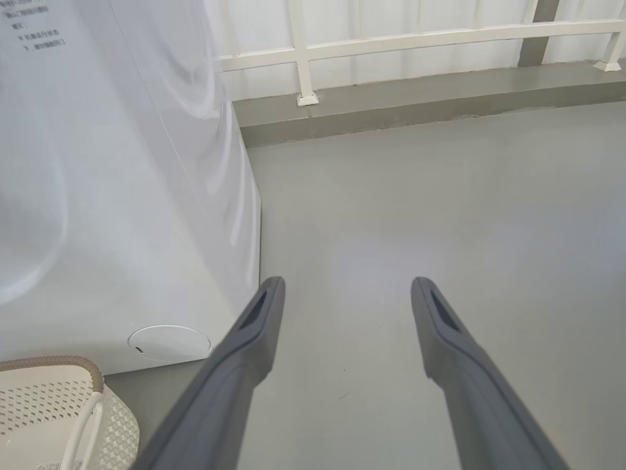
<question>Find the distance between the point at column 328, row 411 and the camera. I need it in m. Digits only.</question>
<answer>0.427</answer>
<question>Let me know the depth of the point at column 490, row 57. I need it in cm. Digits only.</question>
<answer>106.5</answer>
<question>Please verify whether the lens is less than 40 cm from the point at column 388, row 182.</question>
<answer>no</answer>
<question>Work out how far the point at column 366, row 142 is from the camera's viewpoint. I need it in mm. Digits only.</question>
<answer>956</answer>
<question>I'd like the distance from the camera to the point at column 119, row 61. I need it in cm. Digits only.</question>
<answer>23.4</answer>
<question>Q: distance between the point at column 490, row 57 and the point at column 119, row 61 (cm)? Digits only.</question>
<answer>123.6</answer>
